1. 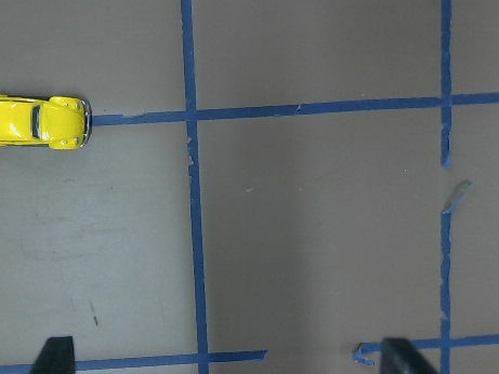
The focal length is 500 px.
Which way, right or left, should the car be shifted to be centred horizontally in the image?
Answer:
right
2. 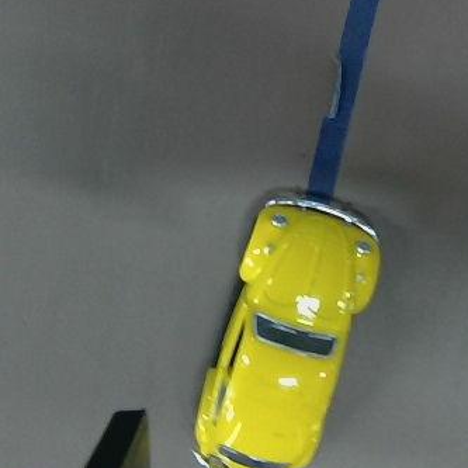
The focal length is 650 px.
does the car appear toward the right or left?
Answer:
right
